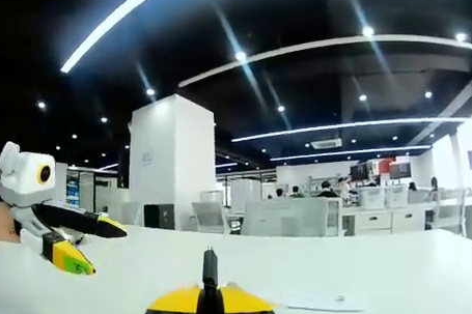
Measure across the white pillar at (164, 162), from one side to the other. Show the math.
True span ~ 142.1 cm
Edges: (130, 162), (214, 162)
Span in pixels = 214 - 130 = 84 px
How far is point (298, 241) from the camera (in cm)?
75.8
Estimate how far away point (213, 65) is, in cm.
296.8
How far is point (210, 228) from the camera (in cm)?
266.5
